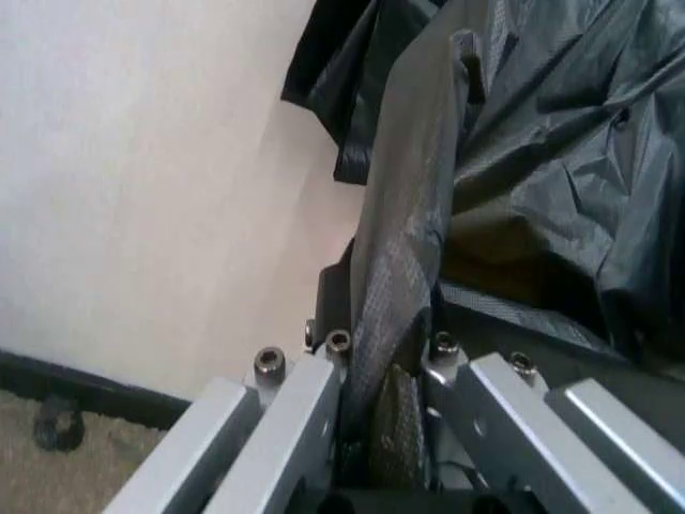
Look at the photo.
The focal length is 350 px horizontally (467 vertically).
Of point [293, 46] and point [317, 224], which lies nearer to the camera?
Point [293, 46]
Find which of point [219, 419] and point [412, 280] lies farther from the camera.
Point [412, 280]
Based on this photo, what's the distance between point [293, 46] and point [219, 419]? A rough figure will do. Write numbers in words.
Ten inches
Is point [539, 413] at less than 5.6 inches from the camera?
Yes
